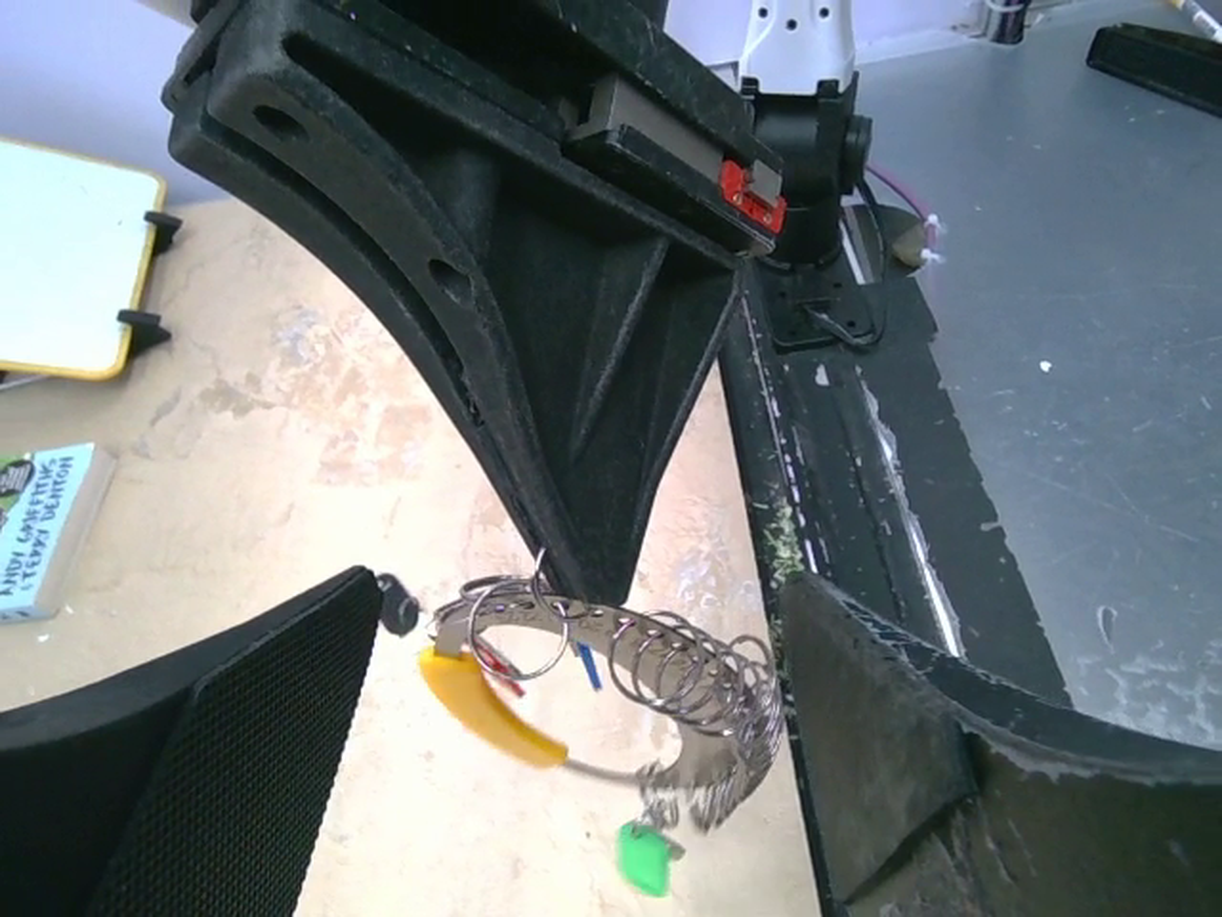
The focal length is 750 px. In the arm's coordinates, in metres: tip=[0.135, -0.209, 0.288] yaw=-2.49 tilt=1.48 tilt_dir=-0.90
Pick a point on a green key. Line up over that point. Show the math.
Green key: pixel (642, 849)
Where the gripper would land: (589, 610)
Gap right in the image ≈ -0.031 m (measured in the arm's xy plane; from this camera angle, the point appears right of the landing spot)
Gap up in the image ≈ -0.001 m
Image right, in the arm's axes = (cos(yaw), sin(yaw)) = (cos(-2.49), sin(-2.49)) = (-0.795, -0.606)
Image up, in the arm's axes = (-sin(yaw), cos(yaw)) = (0.606, -0.795)
Move = gap right × image right + gap up × image up = -0.031 × (-0.795, -0.606) + (-0.001) × (0.606, -0.795) = (0.024, 0.020) m
Goal = tip + move = (0.135, -0.209) + (0.024, 0.020) = (0.159, -0.189) m
Distance to move = √(0.024² + 0.020²) = 0.031 m
Lined up before the move (within 0.02 m)? 0.031 ≥ 0.02, so no
